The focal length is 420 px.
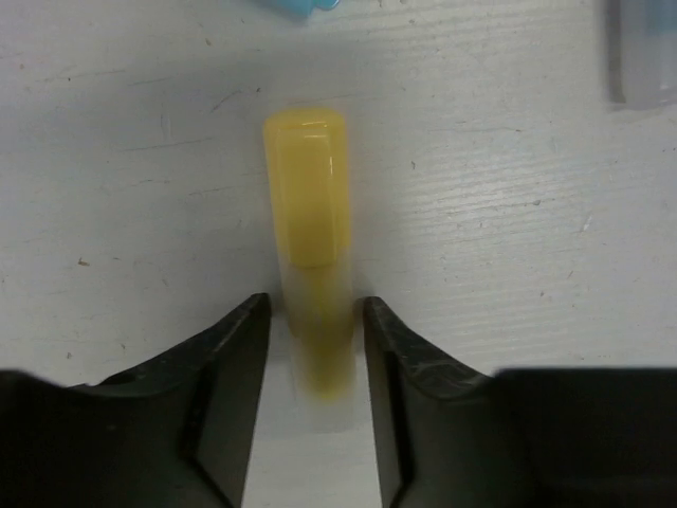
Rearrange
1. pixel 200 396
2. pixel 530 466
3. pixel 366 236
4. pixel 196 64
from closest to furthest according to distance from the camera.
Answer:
pixel 530 466 → pixel 200 396 → pixel 196 64 → pixel 366 236

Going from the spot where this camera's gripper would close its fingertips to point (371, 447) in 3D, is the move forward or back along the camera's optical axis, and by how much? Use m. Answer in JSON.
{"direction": "forward", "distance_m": 0.029}

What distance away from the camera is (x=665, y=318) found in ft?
0.493

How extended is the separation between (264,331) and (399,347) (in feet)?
0.176

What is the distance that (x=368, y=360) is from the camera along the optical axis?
0.129m

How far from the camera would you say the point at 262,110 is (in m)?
0.125

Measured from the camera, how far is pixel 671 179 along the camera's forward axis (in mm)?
130

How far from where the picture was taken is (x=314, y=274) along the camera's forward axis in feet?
0.429

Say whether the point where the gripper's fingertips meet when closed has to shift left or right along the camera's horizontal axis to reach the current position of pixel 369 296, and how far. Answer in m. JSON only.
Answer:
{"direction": "right", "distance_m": 0.018}

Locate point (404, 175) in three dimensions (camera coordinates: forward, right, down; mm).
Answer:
(132, 23, -26)

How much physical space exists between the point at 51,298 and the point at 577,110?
0.190 m

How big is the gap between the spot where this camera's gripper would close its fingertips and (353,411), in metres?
0.051

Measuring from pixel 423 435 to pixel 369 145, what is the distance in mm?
96

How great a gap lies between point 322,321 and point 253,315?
1.12 inches

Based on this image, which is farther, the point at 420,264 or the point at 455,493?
the point at 420,264

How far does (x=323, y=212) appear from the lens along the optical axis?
0.122 meters

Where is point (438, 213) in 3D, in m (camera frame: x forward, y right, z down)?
(0.136, 0.035, -0.015)

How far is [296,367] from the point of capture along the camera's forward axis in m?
0.154

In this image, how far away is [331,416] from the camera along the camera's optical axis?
16.3cm

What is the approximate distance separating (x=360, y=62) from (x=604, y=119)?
2.97 inches

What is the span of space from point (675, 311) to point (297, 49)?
0.522 feet

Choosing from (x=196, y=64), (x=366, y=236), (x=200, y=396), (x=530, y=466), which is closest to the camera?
(x=530, y=466)

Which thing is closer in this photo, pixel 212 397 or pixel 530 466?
pixel 530 466

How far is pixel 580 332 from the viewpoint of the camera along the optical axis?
0.504ft

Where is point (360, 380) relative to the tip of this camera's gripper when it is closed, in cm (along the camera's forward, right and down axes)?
(1.5, 1.7, 3.2)

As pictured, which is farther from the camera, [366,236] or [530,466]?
[366,236]

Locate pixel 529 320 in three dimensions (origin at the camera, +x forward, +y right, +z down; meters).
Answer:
(0.152, 0.073, 0.023)
